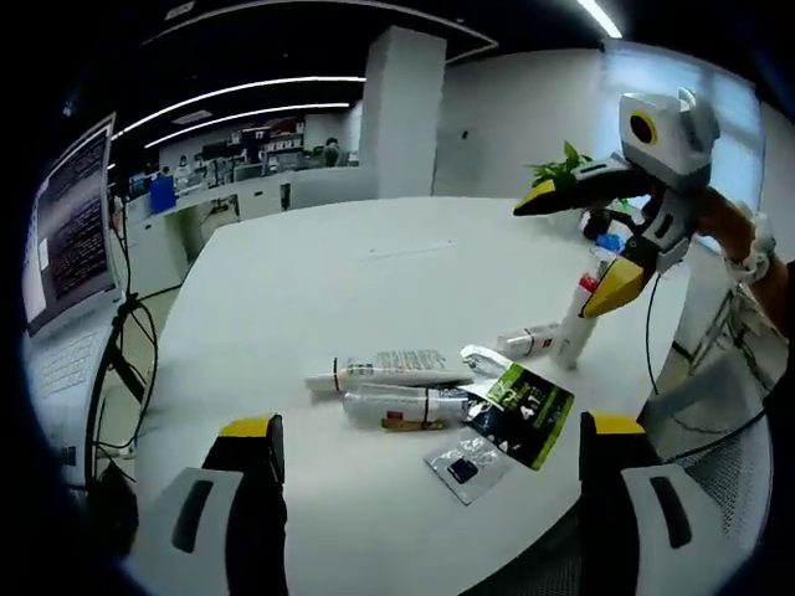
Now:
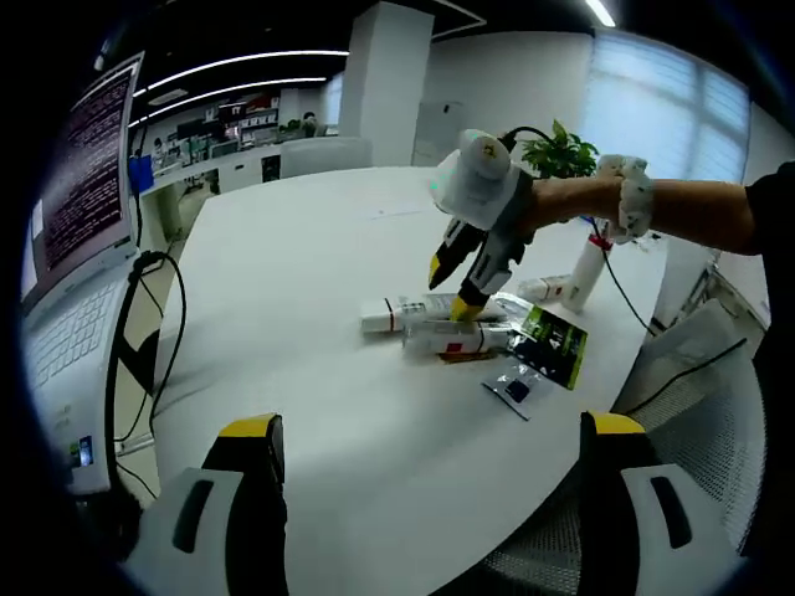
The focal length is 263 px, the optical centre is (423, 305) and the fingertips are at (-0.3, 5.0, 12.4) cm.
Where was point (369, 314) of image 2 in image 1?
[313, 374]
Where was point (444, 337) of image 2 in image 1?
[383, 404]
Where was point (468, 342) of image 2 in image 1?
[411, 411]
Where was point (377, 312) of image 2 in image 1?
[321, 372]
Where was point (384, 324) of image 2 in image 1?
[329, 385]
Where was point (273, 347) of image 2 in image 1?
[232, 396]
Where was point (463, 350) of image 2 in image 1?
[407, 419]
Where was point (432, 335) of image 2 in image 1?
[372, 401]
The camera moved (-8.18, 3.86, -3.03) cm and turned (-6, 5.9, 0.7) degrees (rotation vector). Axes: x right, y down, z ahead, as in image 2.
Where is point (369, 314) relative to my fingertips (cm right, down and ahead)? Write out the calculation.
Same point in image 1: (313, 374)
Lens distortion: too large to triangulate
Depth by eye ~ 27.6 cm
Right of the camera = (x - centre x) * depth / focal length = (369 - 423) * 27.6 / 263 = -5.7 cm
Down from the camera = (y - centre y) * depth / focal length = (314 - 305) * 27.6 / 263 = 0.9 cm
From the fingertips = (right, down, depth) - fingertips = (-5.7, 0.9, 27.6) - (-0.3, 5.0, 12.4) = (-5.4, -4.1, 15.2) cm
Between the fingers? no
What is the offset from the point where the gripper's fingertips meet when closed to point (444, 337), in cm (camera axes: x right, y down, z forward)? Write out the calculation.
Same point in image 1: (383, 404)
Lens distortion: small
Corrected for the turn = (383, 404) rotated by (6, -5.9, -0.7) degrees = (358, 376)
Shift in x = 358 - 444 = -86 px
Pixels from centre = 358 - 423 = -65 px
Depth = (focal length * move right - pixels from centre * move ahead) / shift = (263 * (-8.18) - (-65) * (-3.03)) / (-86) = (-2151.34 - 196.95) / (-86) = -2348.29 / (-86) = 27.3 cm
Right of the camera = (x - centre x) * depth / focal length = (444 - 423) * 27.3 / 263 = 2.2 cm
Down from the camera = (y - centre y) * depth / focal length = (337 - 305) * 27.3 / 263 = 3.3 cm
From the fingertips = (right, down, depth) - fingertips = (2.2, 3.3, 27.3) - (-0.3, 5.0, 12.4) = (2.5, -1.7, 14.9) cm
Between the fingers? no
